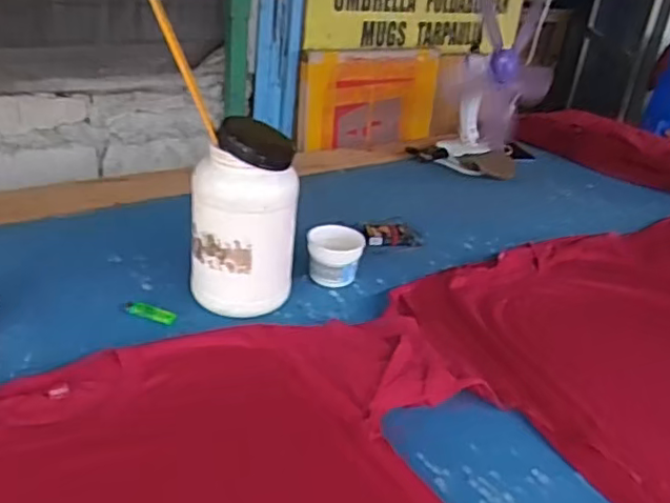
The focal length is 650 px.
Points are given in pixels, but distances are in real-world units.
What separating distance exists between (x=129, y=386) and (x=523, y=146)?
1283mm

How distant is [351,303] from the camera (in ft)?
3.406

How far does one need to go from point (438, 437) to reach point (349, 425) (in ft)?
0.389

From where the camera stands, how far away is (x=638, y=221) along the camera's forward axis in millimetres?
1419

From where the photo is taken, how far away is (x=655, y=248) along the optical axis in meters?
1.309

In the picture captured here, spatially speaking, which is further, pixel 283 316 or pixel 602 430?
pixel 283 316

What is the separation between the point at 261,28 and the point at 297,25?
0.088 meters

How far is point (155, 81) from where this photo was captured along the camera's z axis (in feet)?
4.858

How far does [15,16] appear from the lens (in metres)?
1.338

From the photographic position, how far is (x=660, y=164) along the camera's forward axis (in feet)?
5.371

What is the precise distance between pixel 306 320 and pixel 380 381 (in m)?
0.206

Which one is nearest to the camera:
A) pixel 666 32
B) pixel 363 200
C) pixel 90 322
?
pixel 90 322

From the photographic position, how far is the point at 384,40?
172.6 cm

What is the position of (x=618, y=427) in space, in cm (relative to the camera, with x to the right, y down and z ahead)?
(37.1, 23.0, 85.1)

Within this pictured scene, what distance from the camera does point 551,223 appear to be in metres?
1.388

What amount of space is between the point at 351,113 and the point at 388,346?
0.984 m

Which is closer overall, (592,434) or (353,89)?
(592,434)

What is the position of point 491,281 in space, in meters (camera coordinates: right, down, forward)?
(0.269, 0.051, 1.119)

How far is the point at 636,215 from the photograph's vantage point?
57.37 inches

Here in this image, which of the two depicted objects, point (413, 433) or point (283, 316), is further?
point (283, 316)

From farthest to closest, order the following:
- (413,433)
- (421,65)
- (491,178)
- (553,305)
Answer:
(421,65) → (491,178) → (553,305) → (413,433)

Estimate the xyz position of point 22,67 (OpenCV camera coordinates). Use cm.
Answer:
(-63.9, -37.5, 133.3)

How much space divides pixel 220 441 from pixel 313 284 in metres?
0.383
